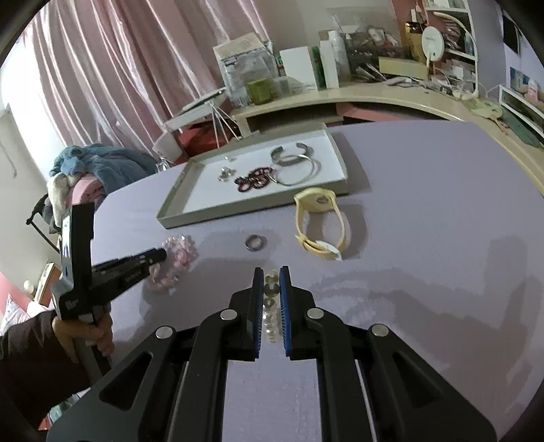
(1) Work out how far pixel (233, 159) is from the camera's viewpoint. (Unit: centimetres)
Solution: approx. 41.4 centimetres
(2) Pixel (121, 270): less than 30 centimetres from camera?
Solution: yep
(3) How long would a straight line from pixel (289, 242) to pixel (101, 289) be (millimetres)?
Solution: approx. 209 millimetres
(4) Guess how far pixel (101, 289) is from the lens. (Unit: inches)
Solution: approx. 5.5 inches
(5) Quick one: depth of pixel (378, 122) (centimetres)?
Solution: approx. 36.9 centimetres
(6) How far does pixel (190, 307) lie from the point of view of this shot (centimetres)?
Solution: approx. 21.3 centimetres
